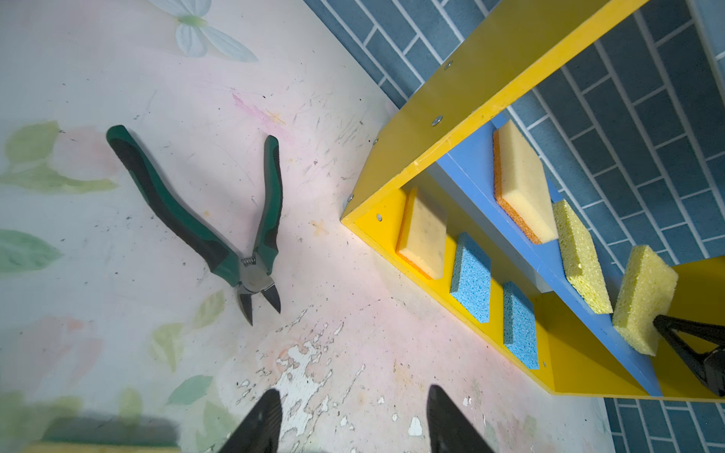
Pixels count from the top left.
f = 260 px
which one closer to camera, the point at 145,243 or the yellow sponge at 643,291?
That's the point at 145,243.
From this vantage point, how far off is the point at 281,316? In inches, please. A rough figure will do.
Estimated at 9 in.
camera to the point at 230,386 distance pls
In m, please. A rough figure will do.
The point at 230,386 sits about 0.18 m away.
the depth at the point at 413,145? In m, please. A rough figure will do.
It's roughly 0.26 m from the lens.
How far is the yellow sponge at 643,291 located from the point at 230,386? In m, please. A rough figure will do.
Best guess: 0.48 m.
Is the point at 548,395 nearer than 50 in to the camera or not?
yes
